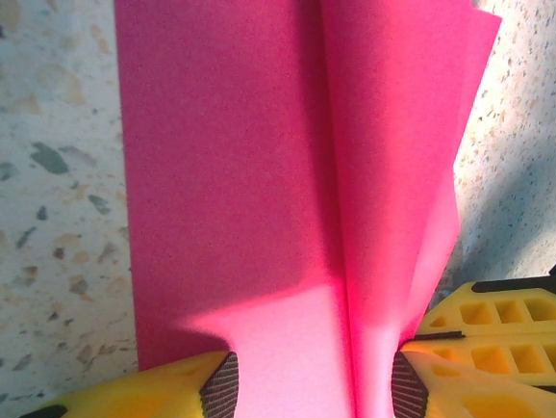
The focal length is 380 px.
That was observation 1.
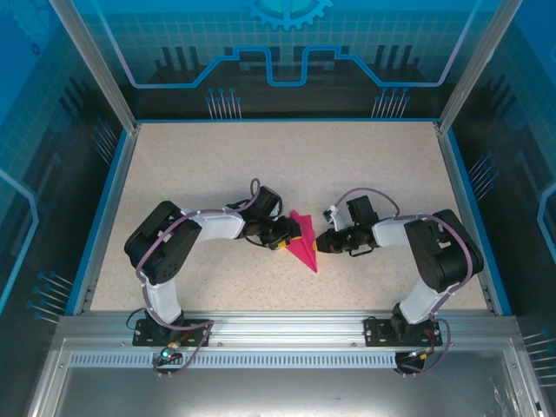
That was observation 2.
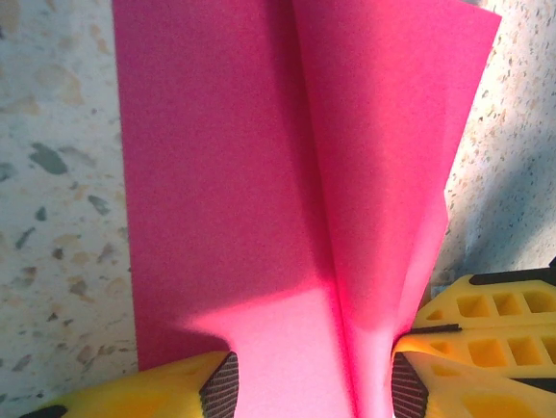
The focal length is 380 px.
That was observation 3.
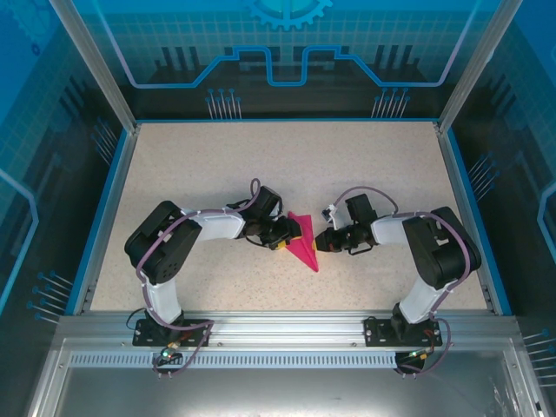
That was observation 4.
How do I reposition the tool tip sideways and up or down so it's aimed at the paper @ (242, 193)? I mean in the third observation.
0.015 m to the left, 0.045 m up.

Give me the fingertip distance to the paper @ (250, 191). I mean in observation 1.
0.047 m.

